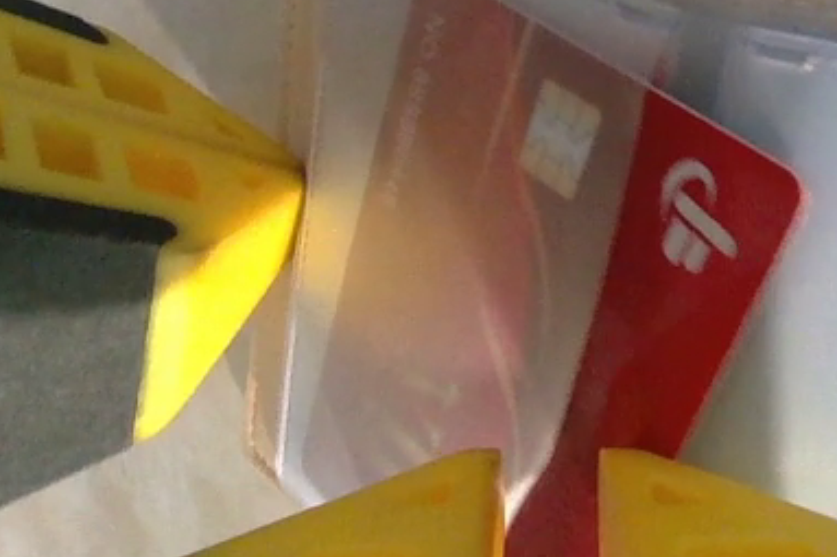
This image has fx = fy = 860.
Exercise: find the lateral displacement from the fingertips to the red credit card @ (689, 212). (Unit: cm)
right by 1.3
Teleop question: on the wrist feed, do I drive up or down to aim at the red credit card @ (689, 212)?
up
